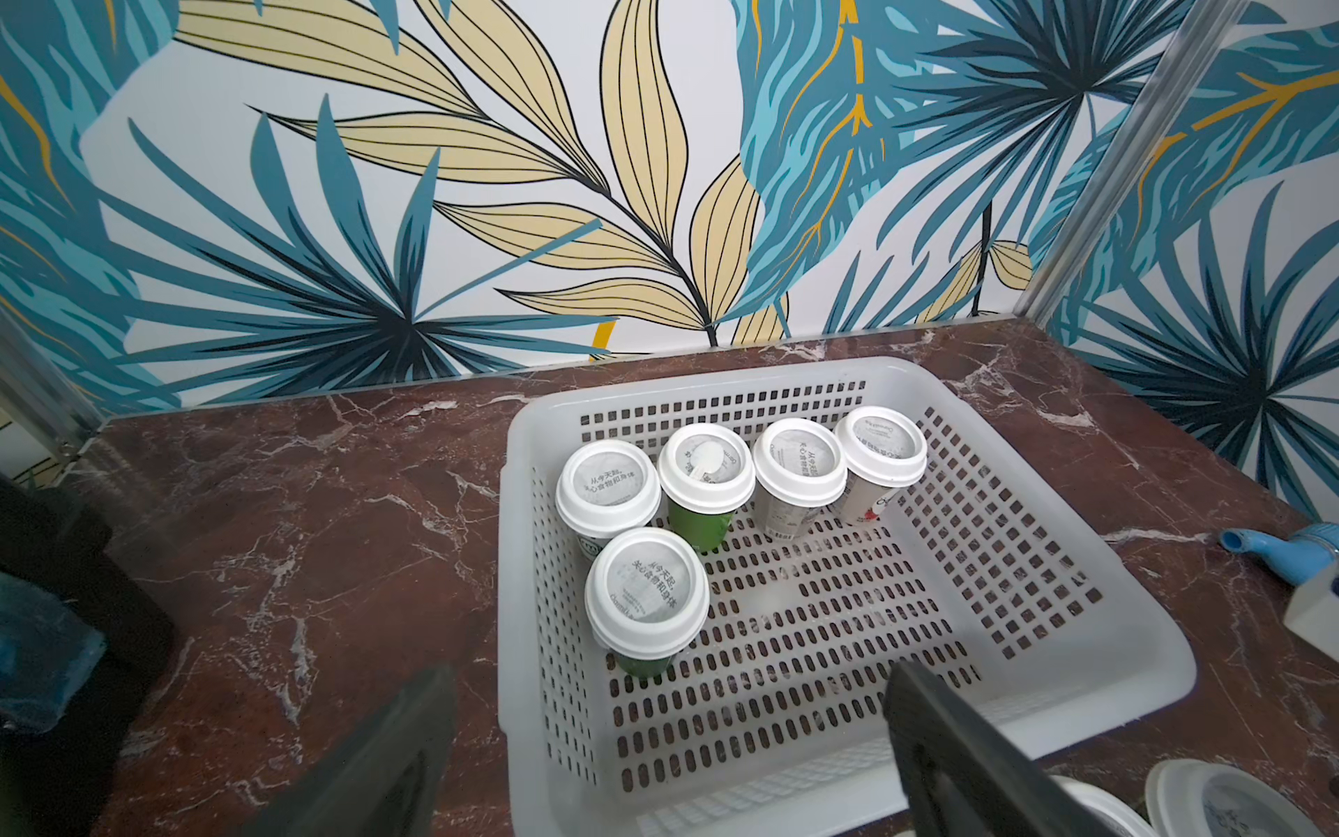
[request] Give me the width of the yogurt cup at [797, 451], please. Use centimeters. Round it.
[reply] 6 cm.
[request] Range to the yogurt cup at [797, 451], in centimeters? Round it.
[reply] 37 cm.
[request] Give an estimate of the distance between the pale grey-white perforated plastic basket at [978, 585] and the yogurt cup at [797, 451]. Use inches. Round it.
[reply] 6 in.
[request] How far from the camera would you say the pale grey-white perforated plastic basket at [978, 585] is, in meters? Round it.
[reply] 0.35 m.
